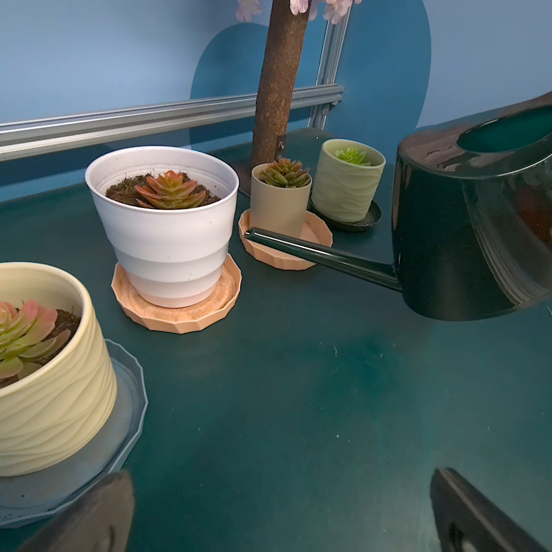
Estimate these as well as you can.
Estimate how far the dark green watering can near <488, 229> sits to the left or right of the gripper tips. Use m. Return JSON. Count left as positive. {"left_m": -0.139}
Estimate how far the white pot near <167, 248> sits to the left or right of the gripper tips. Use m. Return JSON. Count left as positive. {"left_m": 0.098}
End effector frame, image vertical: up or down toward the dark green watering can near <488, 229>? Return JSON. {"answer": "up"}
